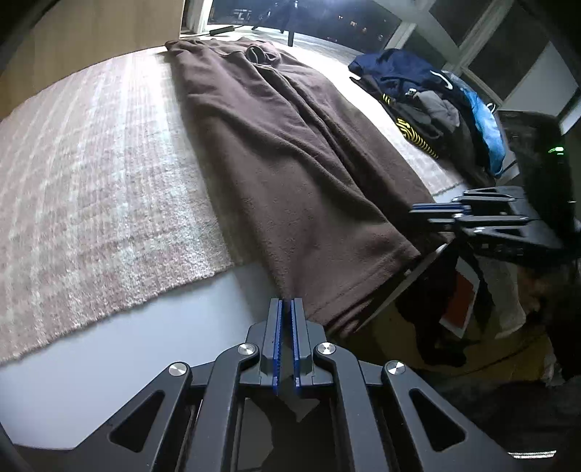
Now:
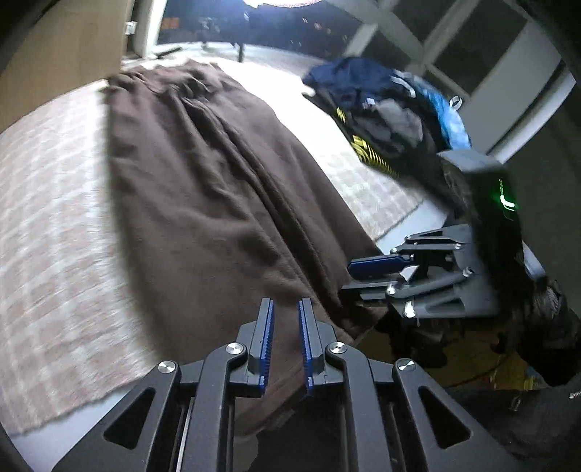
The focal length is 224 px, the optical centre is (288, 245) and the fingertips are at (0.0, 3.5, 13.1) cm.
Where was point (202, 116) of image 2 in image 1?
[271, 74]
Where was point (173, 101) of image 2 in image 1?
[242, 60]
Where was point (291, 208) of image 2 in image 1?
[358, 147]
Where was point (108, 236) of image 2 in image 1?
[180, 151]
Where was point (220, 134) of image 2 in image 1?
[290, 88]
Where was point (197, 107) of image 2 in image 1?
[264, 68]
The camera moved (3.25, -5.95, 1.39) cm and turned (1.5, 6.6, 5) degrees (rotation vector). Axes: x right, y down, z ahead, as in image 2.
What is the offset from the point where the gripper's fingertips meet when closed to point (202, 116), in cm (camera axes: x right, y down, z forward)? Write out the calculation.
Same point in image 1: (271, 74)
Lens distortion: too large to triangulate
Estimated depth ≈ 20.9 cm
Right of the camera ≈ -9.7 cm
Down from the camera ≈ -14.6 cm
From the fingertips = (right, down, depth) − fingertips = (-9.7, -14.6, 20.9) − (0.0, 3.5, 13.1) = (-9.7, -18.1, 7.8) cm
Would the fingertips close on that exact spot? no
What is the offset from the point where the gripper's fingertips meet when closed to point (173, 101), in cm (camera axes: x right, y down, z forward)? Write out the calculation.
Same point in image 1: (242, 60)
Lens distortion: too large to triangulate
Estimated depth ≈ 20.8 cm
Right of the camera ≈ -14.3 cm
Down from the camera ≈ -18.0 cm
From the fingertips = (right, down, depth) − fingertips = (-14.3, -18.0, 20.8) − (0.0, 3.5, 13.1) = (-14.3, -21.5, 7.7) cm
Would the fingertips close on that exact spot? no
